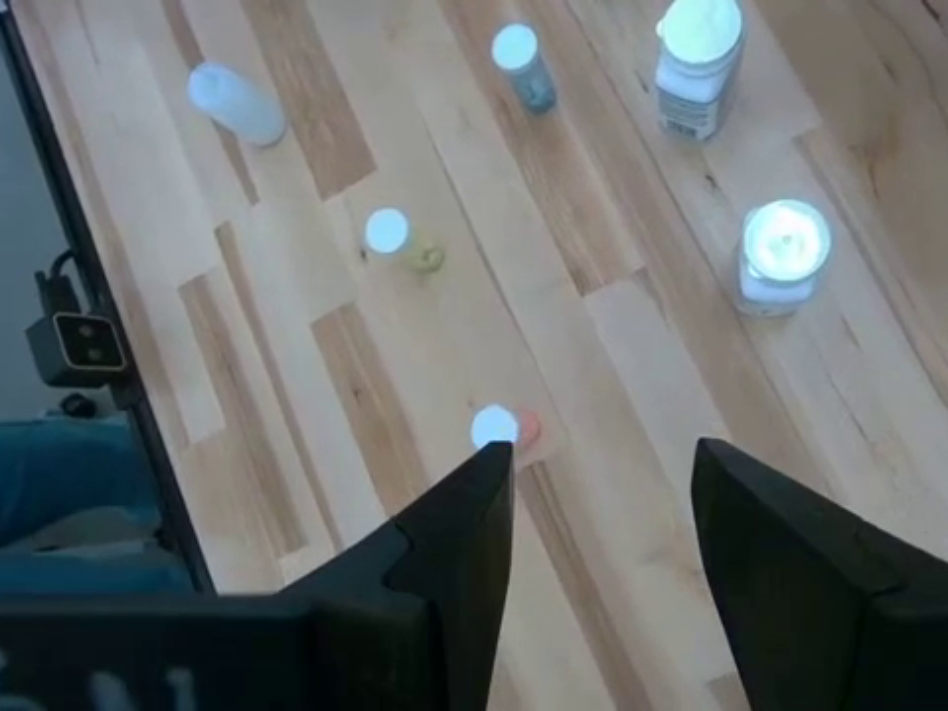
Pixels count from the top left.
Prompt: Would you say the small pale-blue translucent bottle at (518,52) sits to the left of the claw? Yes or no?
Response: Yes.

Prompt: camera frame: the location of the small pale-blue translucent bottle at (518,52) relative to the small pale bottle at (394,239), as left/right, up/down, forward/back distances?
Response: Right: 7.2 cm, up: 10.4 cm, back: 0.9 cm.

